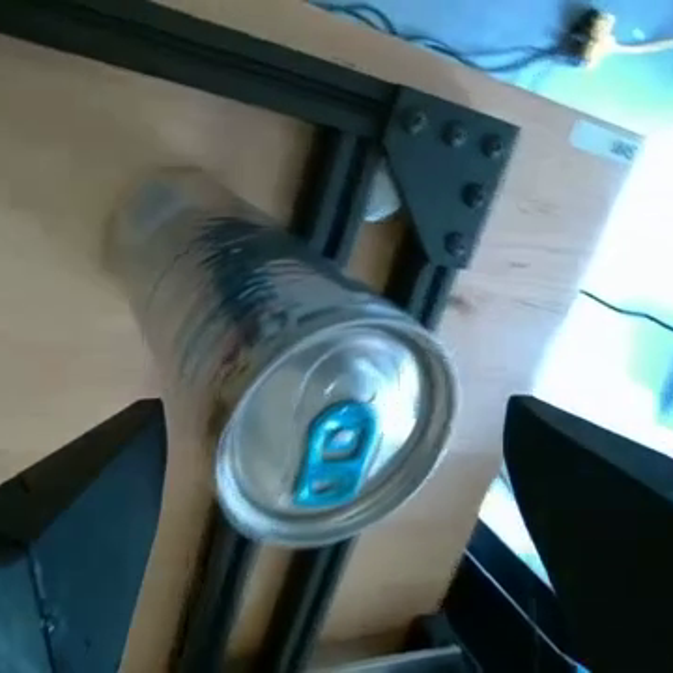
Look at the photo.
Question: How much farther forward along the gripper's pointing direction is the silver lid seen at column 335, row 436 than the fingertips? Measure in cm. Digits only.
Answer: 0.6

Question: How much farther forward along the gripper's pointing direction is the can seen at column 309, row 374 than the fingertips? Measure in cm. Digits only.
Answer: 0.7

